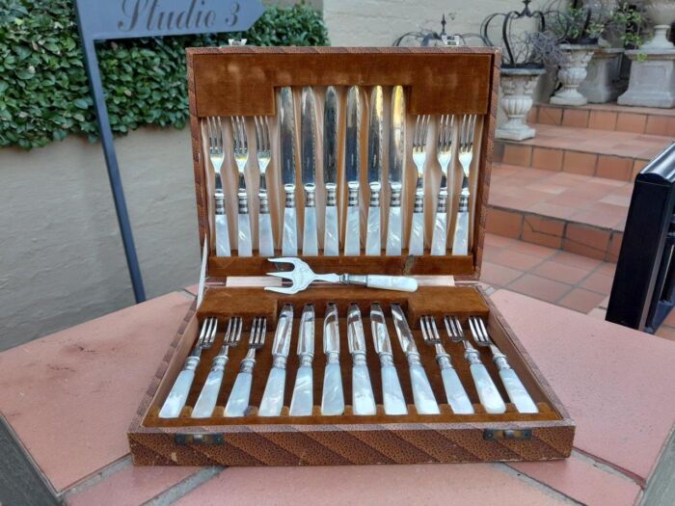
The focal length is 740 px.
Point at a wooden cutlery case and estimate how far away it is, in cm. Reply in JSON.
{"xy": [433, 274], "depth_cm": 84.2}
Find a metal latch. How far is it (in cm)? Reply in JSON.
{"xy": [199, 439], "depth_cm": 60.0}
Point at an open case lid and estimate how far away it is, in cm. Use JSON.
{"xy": [343, 69], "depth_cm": 79.4}
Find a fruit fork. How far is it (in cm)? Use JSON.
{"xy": [188, 372], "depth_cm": 67.6}
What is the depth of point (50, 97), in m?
1.206
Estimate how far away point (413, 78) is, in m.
0.801
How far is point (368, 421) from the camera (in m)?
0.605
